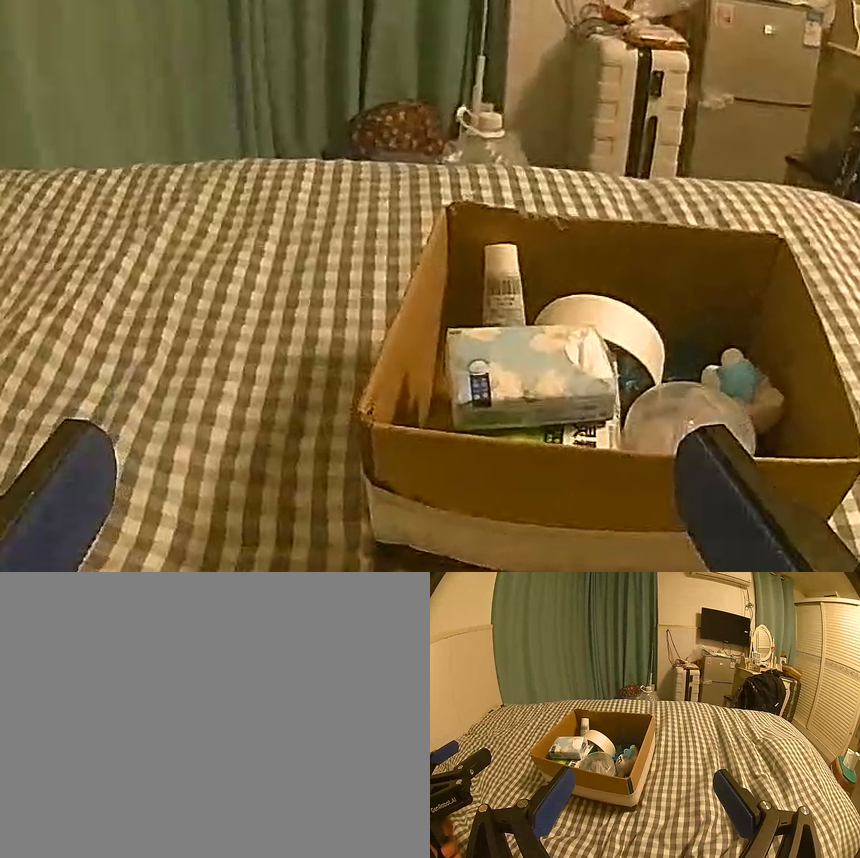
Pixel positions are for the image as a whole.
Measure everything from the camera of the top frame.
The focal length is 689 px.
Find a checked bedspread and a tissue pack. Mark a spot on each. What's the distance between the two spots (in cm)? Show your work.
Checked bedspread: pixel (196, 363), depth ≈ 44.5 cm
Tissue pack: pixel (531, 376), depth ≈ 28.9 cm
Gap across the image ≈ 19.3 cm
Depth gap = 44.5 - 28.9 = 15.6 cm
Distance = √(gap across the image² + depth gap²) = √(19.3² + 15.6²) = 24.8 cm
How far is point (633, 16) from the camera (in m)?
1.939
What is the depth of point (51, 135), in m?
1.162
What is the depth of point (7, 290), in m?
0.499
